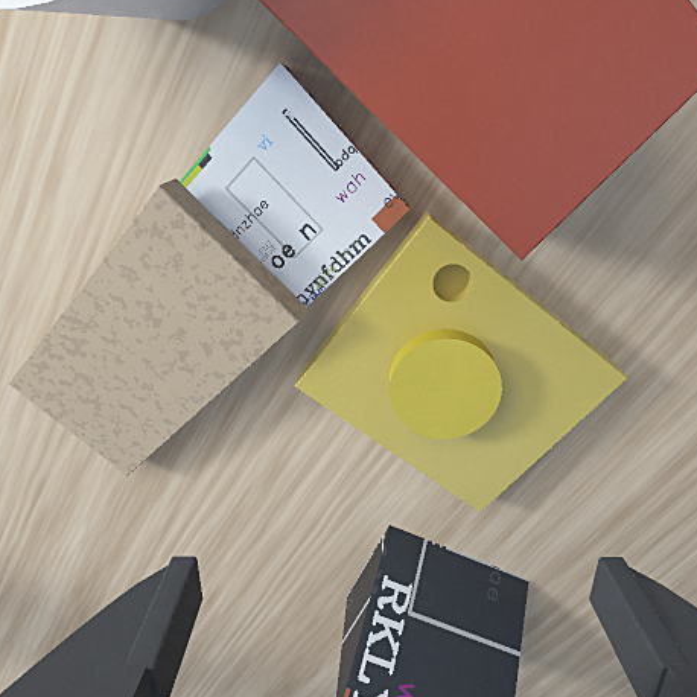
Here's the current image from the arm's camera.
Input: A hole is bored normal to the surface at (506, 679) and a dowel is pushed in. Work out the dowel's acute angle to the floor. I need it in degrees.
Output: 35°
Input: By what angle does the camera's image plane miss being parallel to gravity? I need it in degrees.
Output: 67°
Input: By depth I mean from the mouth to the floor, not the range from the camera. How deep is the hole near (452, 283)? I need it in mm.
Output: 9 millimeters
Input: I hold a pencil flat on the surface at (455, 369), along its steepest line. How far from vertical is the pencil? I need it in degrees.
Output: 90°
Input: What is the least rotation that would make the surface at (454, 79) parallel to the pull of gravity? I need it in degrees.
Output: 90°
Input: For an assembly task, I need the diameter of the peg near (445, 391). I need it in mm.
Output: 45 millimeters
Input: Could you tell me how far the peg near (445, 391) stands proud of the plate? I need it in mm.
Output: 11 millimeters
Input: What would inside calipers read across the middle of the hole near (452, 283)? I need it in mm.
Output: 15 millimeters
